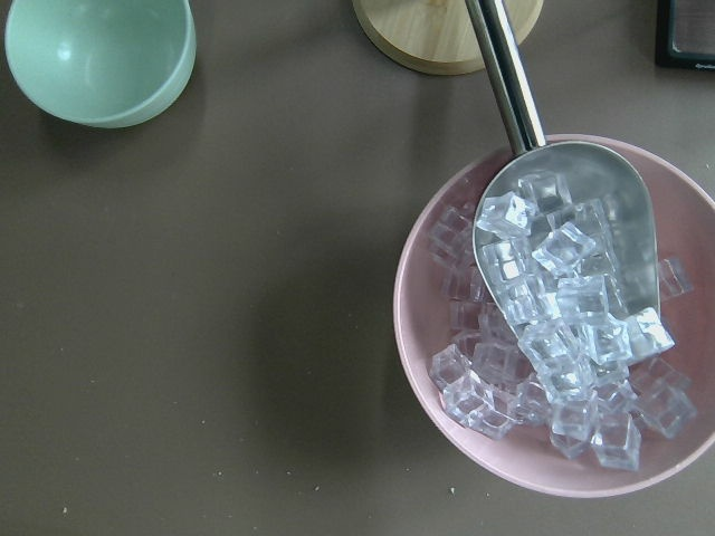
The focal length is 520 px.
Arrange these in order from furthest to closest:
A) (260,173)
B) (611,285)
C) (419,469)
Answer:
(260,173) > (419,469) > (611,285)

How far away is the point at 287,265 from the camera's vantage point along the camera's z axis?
1.294 ft

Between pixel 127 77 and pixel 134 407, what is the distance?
0.842 ft

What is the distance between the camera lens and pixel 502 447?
31.3 centimetres

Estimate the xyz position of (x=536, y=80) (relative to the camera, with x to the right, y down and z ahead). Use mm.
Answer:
(136, -142, 396)

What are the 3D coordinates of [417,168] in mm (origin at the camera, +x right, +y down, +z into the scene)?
(45, -75, 395)

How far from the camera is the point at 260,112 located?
1.334ft

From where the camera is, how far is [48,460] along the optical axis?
391 mm

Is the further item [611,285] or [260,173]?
[260,173]

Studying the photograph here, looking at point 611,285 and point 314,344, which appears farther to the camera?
point 314,344

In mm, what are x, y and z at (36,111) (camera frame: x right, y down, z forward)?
(-262, -126, 418)

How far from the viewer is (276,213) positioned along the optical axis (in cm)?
39.8

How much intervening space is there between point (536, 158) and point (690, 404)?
0.167 m

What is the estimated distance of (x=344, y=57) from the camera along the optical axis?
407mm

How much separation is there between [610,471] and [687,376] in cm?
7.7

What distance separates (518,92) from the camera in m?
0.269

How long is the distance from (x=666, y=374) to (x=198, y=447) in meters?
0.320

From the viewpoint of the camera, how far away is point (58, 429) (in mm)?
393

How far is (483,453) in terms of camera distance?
290 mm

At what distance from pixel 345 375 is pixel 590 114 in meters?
0.270

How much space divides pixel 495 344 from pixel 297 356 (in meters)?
0.147

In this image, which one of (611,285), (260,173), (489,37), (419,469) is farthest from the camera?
(260,173)

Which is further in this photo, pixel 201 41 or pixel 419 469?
pixel 201 41
